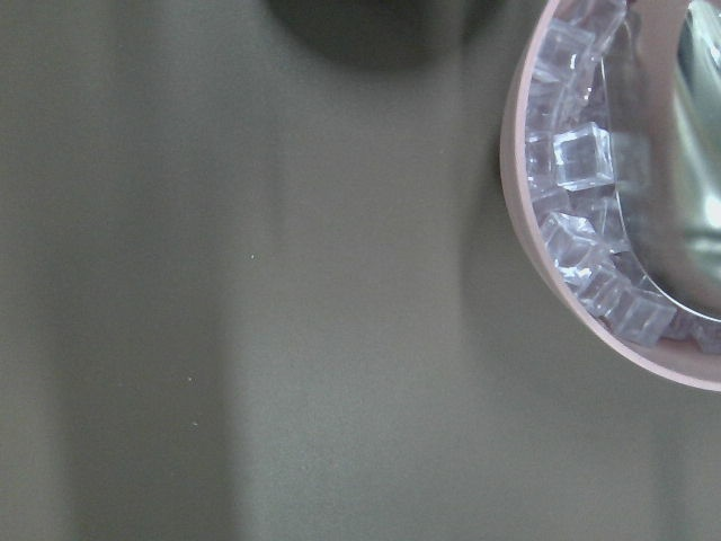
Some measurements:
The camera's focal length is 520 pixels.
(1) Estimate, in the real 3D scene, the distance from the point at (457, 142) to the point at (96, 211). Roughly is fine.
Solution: approx. 20 cm
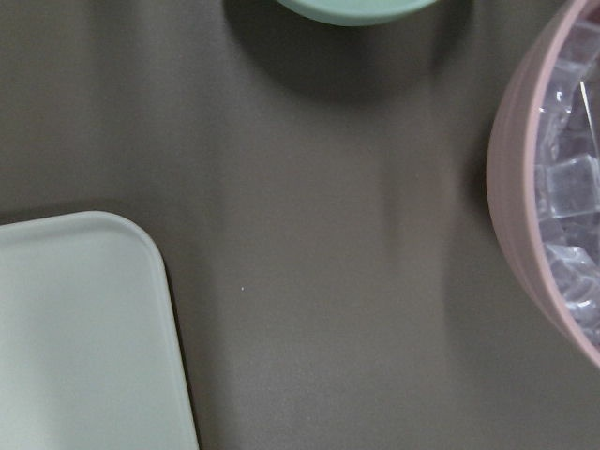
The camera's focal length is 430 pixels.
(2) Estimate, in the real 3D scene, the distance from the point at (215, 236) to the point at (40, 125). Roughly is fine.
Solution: approx. 11 cm
